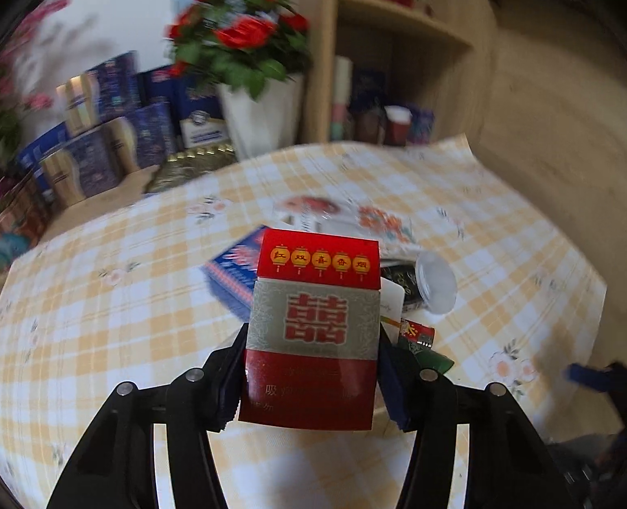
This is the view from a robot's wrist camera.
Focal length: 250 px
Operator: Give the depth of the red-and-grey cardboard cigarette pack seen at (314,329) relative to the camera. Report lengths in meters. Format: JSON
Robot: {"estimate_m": 0.099}
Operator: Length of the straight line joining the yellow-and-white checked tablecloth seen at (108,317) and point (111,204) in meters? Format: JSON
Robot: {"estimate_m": 0.360}
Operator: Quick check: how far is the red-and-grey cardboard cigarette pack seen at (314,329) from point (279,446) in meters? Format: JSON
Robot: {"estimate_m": 0.115}
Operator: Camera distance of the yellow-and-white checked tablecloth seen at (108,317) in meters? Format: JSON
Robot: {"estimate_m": 0.197}
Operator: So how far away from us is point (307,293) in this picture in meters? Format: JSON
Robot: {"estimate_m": 0.106}
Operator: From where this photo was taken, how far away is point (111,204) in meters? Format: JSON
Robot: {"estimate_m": 0.413}
